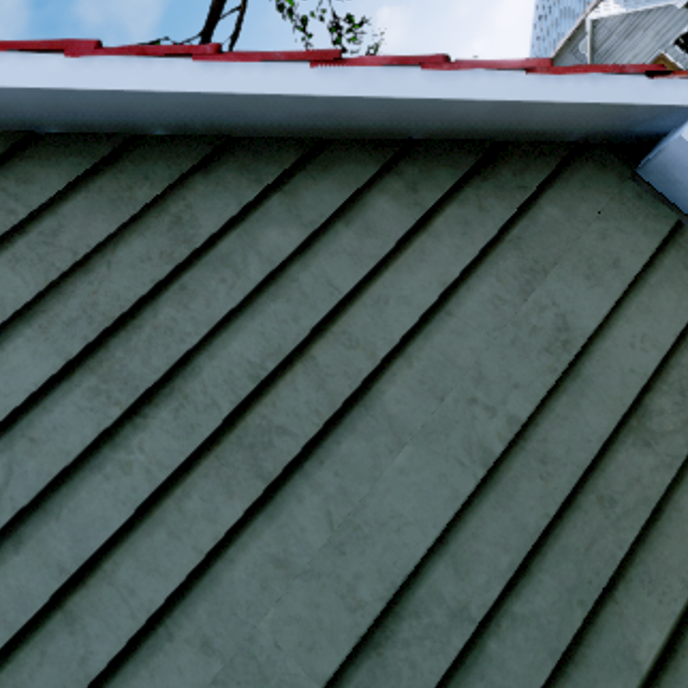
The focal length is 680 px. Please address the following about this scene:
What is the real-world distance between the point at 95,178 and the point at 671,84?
7.41 ft

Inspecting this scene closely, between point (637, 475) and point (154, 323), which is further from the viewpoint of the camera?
point (637, 475)

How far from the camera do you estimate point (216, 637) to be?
7.16ft

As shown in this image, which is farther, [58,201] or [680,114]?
[680,114]

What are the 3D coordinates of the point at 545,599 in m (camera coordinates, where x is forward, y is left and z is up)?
(2.40, -0.63, -0.79)

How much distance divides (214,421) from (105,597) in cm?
59

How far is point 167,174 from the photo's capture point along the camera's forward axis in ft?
8.04

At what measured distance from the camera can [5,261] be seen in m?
2.27

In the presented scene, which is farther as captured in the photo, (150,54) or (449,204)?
(449,204)

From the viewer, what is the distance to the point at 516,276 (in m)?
2.65

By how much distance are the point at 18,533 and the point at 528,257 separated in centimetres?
201

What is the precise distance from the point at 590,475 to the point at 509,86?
142 centimetres

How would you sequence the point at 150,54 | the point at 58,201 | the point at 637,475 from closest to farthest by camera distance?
the point at 150,54, the point at 58,201, the point at 637,475

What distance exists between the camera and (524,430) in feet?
8.25

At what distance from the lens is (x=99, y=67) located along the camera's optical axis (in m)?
2.17

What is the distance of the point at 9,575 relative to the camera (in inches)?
82.5

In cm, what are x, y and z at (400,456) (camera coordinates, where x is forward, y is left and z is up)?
(241, -18, -36)

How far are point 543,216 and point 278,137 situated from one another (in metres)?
1.10

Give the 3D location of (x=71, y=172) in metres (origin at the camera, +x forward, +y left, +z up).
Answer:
(2.38, 1.00, 0.63)

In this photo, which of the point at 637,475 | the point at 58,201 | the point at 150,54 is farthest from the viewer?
the point at 637,475

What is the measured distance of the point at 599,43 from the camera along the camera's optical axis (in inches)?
1174

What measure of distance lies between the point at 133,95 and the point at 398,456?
5.00 feet

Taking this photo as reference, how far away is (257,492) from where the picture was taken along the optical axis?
2286 millimetres
